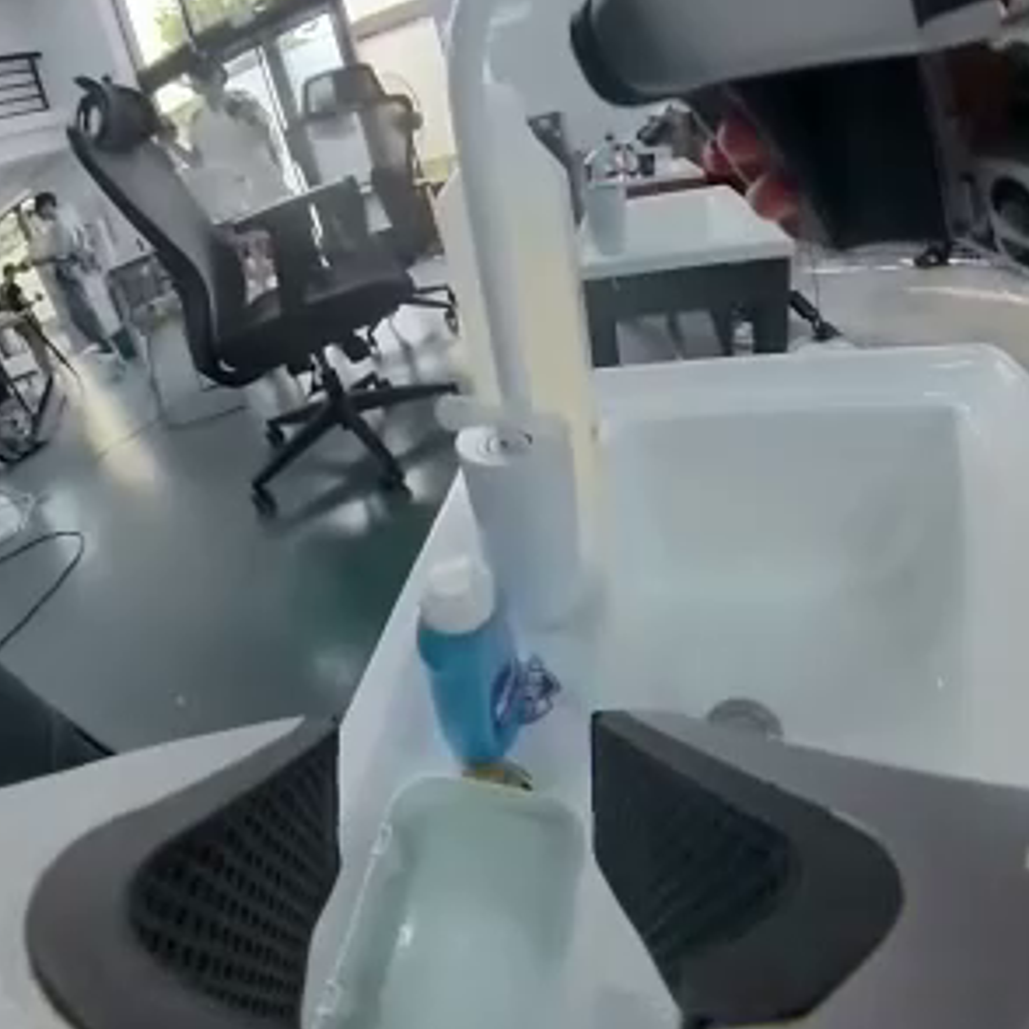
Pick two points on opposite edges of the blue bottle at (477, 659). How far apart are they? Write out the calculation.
Actual size ~ 3.4 cm
Edges: (428, 673), (513, 650)
Size in pixels = sqrt((513 - 428)**2 + (673 - 650)**2) = 88 px
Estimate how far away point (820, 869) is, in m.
0.038
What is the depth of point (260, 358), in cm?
120.8
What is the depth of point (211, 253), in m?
1.150
